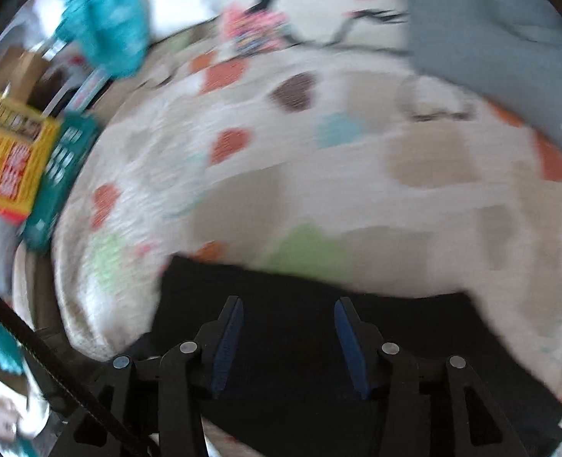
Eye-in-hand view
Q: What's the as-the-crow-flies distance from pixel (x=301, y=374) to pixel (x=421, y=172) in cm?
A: Approx. 23.0 cm
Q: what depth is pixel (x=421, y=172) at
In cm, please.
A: Approx. 21.6 cm
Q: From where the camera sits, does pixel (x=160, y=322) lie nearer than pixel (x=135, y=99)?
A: Yes
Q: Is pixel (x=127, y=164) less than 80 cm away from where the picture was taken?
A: Yes
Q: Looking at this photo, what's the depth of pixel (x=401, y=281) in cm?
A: Approx. 19.0 cm
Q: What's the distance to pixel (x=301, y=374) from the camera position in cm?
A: Approx. 17.0 cm
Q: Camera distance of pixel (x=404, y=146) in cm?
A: Approx. 23.2 cm
